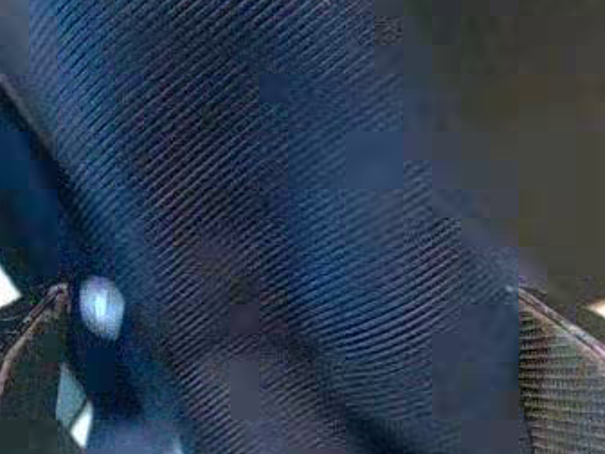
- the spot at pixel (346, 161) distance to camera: 9.1cm
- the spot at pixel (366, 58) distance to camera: 8.8cm
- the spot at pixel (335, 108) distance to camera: 8.8cm
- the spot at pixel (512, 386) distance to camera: 9.5cm
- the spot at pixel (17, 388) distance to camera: 8.3cm
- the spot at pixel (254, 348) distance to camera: 9.5cm
